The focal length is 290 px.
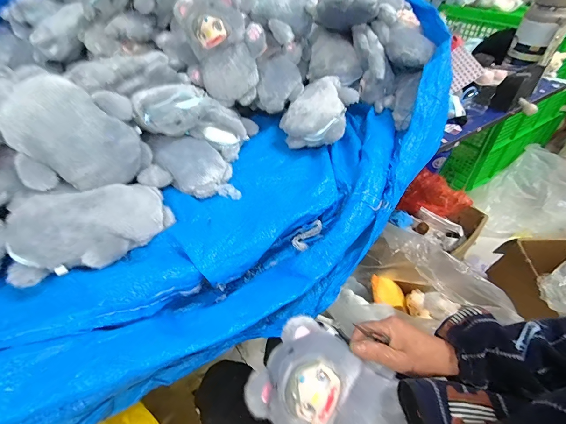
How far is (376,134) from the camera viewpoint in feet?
1.81

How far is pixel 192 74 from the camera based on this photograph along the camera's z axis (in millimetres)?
606

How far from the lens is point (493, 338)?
318mm

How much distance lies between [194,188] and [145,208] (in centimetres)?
8.4

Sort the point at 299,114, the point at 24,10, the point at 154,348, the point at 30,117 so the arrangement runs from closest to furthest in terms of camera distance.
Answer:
the point at 154,348 → the point at 30,117 → the point at 299,114 → the point at 24,10

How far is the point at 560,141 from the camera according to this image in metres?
1.63

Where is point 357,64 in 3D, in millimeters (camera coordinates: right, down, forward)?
(162, -320, 638)

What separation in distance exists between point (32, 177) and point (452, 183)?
52.59 inches

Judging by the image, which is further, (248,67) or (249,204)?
(248,67)

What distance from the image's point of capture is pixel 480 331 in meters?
0.32

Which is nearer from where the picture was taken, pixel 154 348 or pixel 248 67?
pixel 154 348

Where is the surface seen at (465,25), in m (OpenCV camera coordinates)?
(0.588, -0.599, 0.948)

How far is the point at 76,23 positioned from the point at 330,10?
22.38 inches

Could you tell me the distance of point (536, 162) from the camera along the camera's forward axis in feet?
3.72

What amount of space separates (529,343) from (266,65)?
61.7 cm

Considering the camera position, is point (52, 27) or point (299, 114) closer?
point (299, 114)

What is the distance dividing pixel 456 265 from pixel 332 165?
1.161 feet

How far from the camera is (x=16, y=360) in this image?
0.30 meters

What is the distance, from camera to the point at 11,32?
787 millimetres

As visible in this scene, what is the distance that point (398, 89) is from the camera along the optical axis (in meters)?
0.64

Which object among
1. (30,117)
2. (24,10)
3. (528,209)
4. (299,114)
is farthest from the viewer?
(528,209)

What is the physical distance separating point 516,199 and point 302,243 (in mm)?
1004

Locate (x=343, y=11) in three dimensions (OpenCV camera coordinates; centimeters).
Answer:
(11.3, -37.0, 54.5)
